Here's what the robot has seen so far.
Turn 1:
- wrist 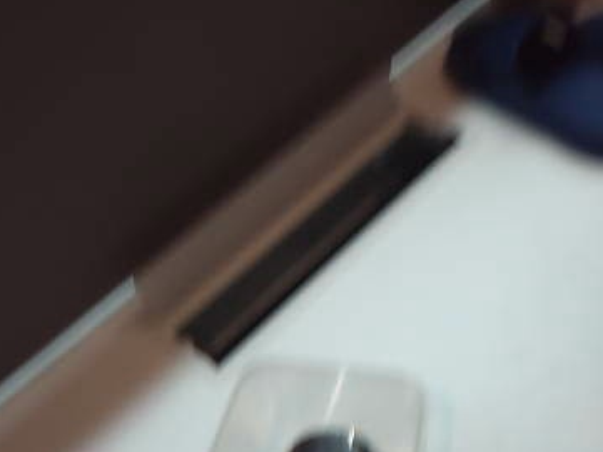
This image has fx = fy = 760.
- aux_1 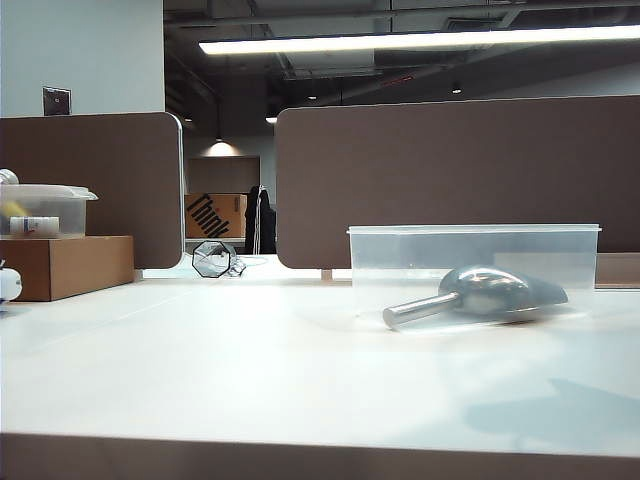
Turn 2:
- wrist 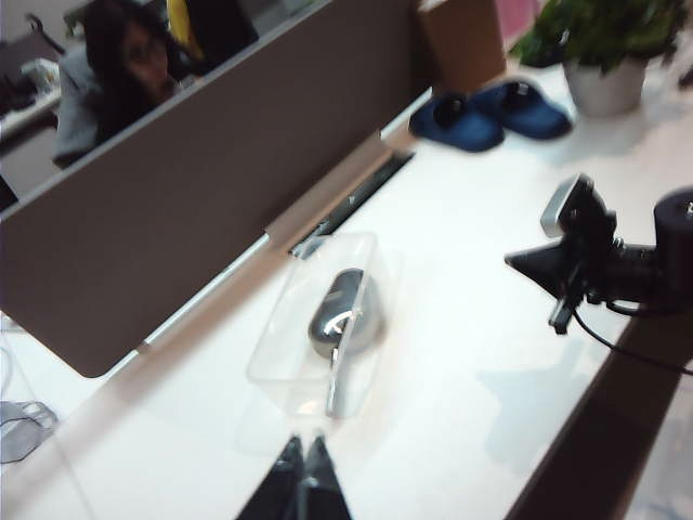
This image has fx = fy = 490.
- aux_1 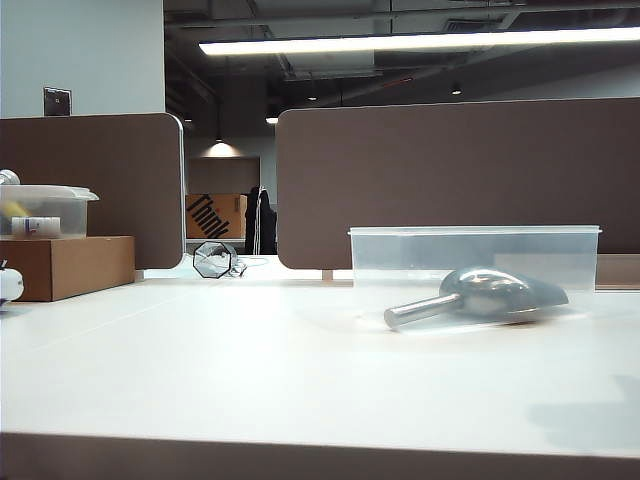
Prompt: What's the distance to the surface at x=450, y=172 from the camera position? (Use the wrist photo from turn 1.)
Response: The depth is 79.2 cm.

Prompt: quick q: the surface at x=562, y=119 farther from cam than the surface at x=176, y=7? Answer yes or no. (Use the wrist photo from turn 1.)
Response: Yes.

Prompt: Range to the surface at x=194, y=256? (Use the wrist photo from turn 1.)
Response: Approximately 73.4 cm.

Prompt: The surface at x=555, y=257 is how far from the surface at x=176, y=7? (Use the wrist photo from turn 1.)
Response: Roughly 39.0 cm in a straight line.

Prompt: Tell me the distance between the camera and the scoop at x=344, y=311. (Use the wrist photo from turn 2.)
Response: Approximately 75.5 cm.

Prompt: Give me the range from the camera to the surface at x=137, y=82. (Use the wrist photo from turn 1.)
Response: 61.1 cm.

